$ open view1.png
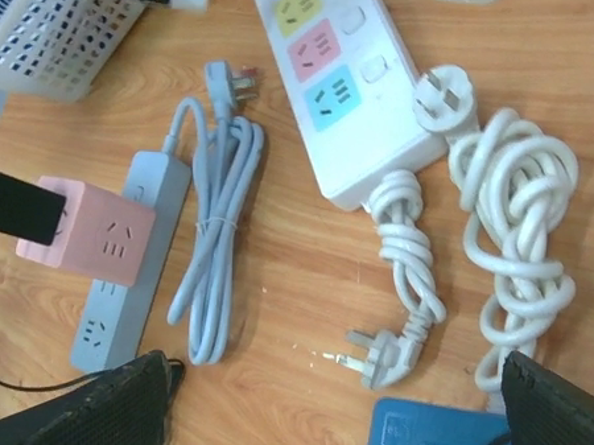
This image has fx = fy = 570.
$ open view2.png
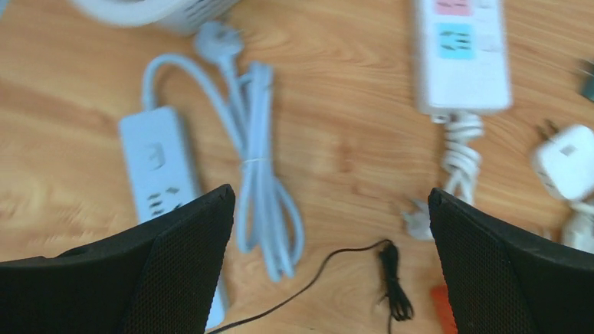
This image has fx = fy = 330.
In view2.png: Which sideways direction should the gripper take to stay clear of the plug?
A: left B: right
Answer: A
